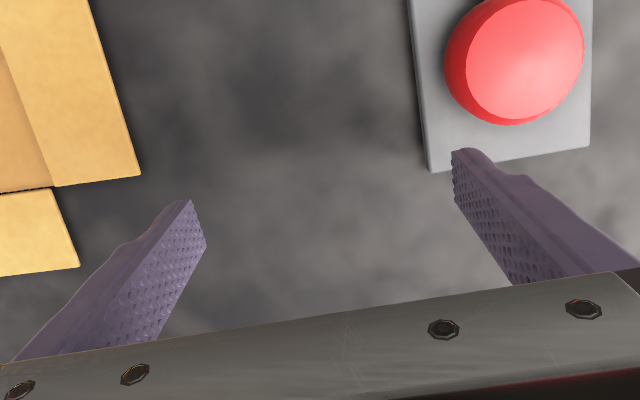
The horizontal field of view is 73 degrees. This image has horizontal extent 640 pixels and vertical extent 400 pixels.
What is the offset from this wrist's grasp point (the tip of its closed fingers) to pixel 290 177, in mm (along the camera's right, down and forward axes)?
(-17, -13, 50)

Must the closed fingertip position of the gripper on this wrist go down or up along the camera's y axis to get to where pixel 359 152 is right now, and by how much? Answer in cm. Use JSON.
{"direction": "up", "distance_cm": 2.6}

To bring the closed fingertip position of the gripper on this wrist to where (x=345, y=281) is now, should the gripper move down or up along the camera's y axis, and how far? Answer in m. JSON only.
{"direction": "down", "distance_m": 0.048}

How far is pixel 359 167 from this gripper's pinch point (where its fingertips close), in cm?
5.4

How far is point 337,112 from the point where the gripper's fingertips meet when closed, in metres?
0.059

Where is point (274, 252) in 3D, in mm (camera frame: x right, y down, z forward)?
(-27, 31, 252)

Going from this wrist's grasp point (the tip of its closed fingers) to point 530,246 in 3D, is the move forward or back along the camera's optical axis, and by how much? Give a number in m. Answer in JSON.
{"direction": "back", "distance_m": 0.078}

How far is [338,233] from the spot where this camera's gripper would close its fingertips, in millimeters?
64

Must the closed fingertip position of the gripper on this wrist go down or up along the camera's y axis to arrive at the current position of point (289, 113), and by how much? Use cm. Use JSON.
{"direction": "up", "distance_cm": 4.5}

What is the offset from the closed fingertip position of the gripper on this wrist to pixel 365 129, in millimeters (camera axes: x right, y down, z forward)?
(23, -37, 39)

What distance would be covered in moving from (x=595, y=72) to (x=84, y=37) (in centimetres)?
24.9

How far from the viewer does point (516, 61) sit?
17.6 cm

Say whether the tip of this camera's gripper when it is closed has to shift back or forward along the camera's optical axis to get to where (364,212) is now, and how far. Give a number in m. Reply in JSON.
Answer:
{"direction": "forward", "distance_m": 0.056}

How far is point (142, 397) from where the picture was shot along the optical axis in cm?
6.6

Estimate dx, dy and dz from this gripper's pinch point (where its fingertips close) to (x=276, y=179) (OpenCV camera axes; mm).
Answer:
(-25, -12, 51)

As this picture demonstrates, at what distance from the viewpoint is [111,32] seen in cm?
21.2

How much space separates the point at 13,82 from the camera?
220 mm

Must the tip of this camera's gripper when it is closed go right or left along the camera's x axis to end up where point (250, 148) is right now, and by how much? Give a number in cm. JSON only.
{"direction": "left", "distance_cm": 3.8}

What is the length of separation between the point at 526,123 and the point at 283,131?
121 mm

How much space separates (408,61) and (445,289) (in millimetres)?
133
